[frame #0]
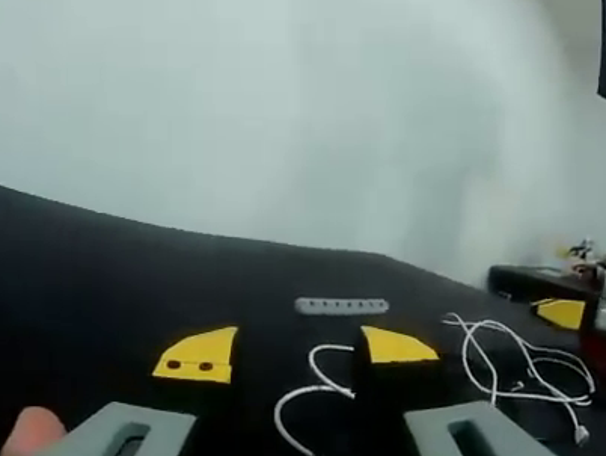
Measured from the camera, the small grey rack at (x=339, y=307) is 13.6 inches away.
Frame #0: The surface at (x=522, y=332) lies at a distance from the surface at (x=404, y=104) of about 24.5 inches.
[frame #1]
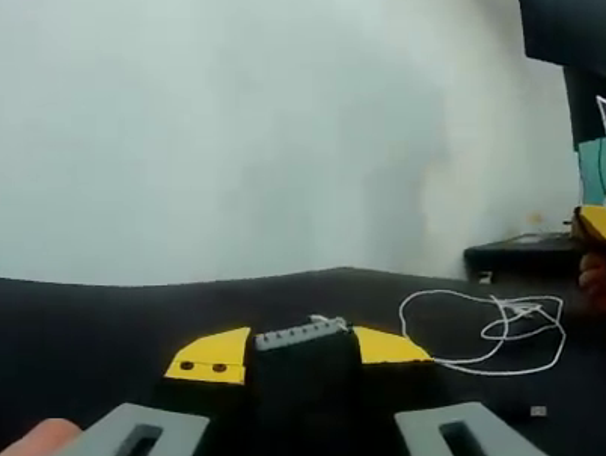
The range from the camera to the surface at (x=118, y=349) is 10.3 inches.
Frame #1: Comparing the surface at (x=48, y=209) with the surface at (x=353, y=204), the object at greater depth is the surface at (x=353, y=204).
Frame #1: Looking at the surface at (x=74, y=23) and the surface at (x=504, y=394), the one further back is the surface at (x=74, y=23).
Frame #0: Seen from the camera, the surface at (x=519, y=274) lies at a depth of 43.2 inches.
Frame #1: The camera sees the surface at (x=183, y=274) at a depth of 23.0 inches.
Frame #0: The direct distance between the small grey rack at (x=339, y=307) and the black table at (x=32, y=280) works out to 12.0 inches.
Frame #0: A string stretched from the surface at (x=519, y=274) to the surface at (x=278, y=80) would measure 46.7 inches.
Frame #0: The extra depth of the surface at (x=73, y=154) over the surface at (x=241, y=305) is 5.4 inches.
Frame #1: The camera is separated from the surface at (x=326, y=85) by 29.9 inches.
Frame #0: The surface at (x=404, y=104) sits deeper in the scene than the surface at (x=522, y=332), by 16.1 inches.
